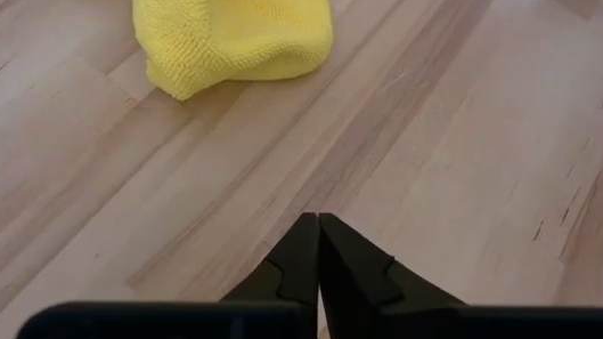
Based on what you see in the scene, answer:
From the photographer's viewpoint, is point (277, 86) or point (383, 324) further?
point (277, 86)

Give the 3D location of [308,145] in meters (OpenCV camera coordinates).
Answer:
(0.003, -0.013, 0.196)

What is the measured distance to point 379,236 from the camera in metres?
0.19

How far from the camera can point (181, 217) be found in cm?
17.1

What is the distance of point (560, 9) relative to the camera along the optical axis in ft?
0.88

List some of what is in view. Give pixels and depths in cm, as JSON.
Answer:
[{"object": "yellow cloth", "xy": [229, 18], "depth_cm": 17.8}]

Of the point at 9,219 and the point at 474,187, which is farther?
the point at 474,187

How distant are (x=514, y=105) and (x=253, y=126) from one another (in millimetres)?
161

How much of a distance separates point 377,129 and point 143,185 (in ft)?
0.41

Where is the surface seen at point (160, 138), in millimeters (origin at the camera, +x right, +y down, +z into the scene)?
(-70, -15, 181)

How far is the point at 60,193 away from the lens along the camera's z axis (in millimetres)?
163

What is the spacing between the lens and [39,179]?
163mm

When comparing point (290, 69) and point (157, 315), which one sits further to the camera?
point (290, 69)

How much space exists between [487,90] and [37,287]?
25.9 centimetres

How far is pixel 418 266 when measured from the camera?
186 millimetres

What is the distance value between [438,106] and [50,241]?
212 millimetres

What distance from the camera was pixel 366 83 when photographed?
8.51 inches

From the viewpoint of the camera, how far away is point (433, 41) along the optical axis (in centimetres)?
23.7
